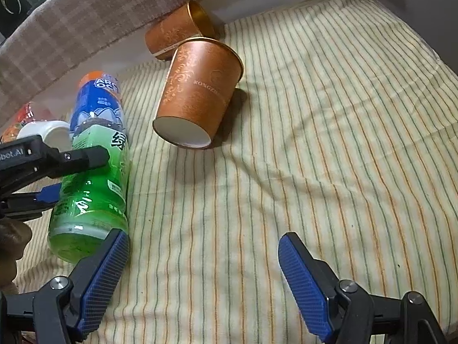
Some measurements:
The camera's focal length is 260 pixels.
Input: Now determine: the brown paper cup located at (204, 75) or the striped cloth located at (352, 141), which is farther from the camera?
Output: the brown paper cup
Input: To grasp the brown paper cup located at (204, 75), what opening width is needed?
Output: about 5.6cm
